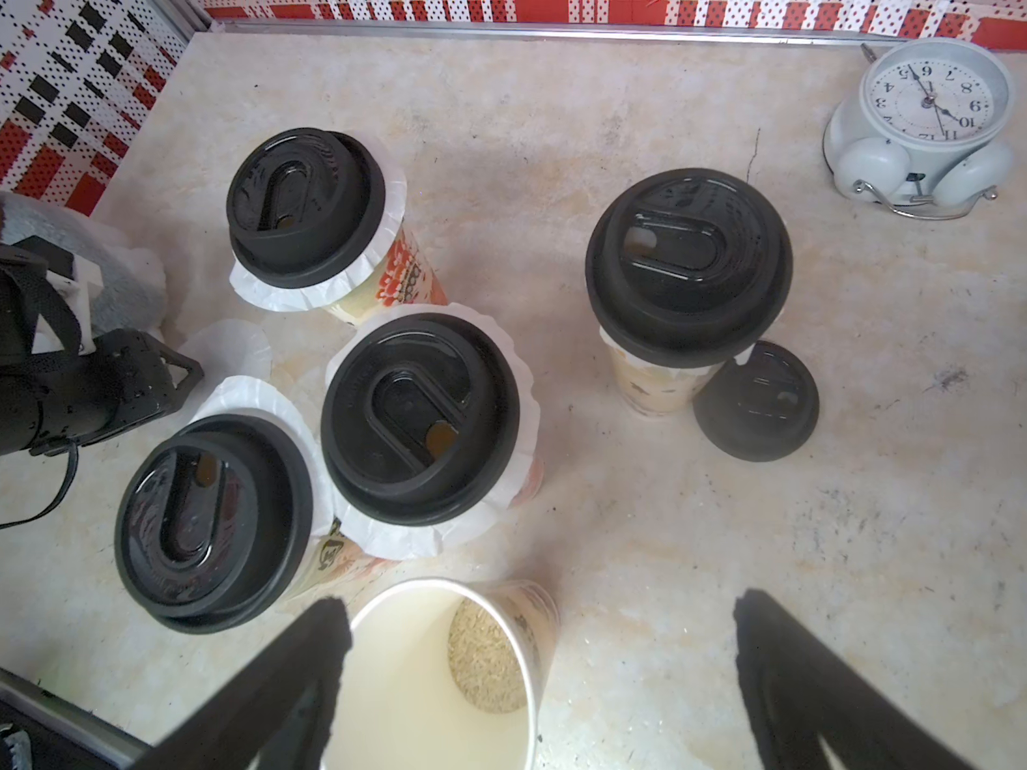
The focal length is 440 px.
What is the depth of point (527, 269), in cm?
41.5
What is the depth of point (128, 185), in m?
0.541
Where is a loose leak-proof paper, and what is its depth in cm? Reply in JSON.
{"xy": [234, 348], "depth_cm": 44.2}
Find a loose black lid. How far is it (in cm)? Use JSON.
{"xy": [755, 404], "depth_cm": 33.0}
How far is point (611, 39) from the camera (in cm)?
48.5
